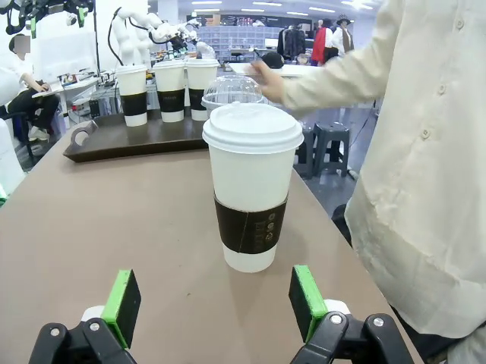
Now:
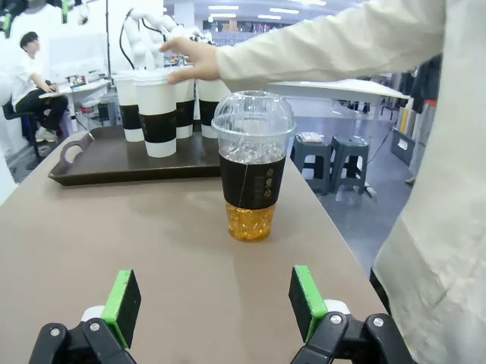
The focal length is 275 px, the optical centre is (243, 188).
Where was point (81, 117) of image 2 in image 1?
[72, 114]
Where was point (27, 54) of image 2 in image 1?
[17, 55]
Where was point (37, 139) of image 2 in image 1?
[30, 139]
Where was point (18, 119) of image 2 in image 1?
[10, 120]
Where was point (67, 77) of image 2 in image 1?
[59, 76]
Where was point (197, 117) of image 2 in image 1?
[188, 104]
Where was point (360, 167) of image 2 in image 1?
[342, 152]
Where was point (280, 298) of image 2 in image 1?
hidden
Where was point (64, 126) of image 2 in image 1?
[55, 124]
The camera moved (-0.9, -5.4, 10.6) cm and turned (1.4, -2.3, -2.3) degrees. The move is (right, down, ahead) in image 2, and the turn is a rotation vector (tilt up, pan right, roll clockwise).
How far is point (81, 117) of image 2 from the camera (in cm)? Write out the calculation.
In image 1: (72, 114)
Lens distortion: too large to triangulate
Depth by eye: about 223.8 cm
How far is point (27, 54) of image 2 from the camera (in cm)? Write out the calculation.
In image 1: (17, 55)
Lens distortion: too large to triangulate
Depth by eye: about 198.1 cm
